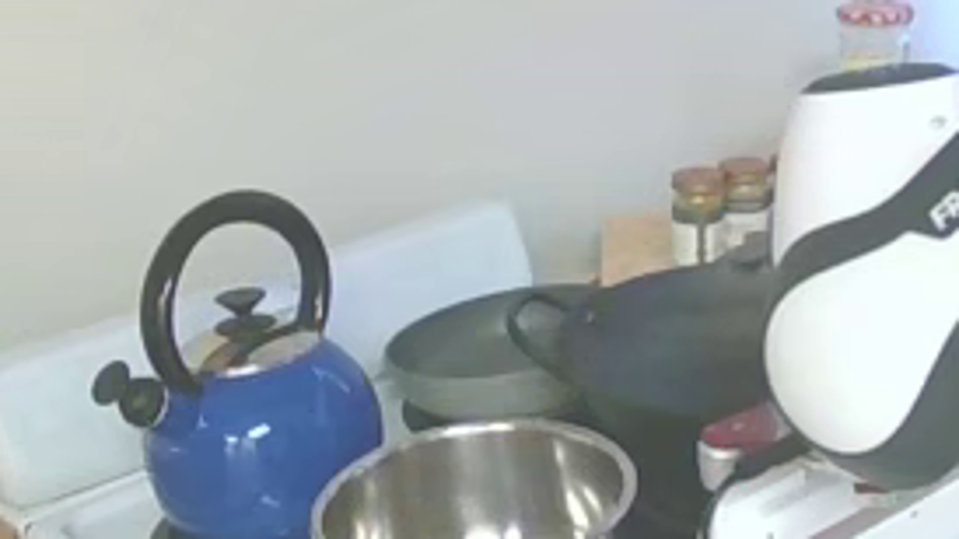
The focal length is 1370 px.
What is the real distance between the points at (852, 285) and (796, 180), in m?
0.129
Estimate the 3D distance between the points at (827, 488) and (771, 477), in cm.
2.7
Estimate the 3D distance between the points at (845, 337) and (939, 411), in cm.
4.0
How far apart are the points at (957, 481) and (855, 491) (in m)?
0.087
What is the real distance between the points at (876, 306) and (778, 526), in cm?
16.6
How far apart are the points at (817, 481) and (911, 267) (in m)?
0.187
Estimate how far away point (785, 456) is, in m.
0.614
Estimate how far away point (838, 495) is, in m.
0.625
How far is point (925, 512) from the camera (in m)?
0.677
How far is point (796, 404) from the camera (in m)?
0.500
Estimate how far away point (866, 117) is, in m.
0.566
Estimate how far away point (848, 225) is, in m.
0.482
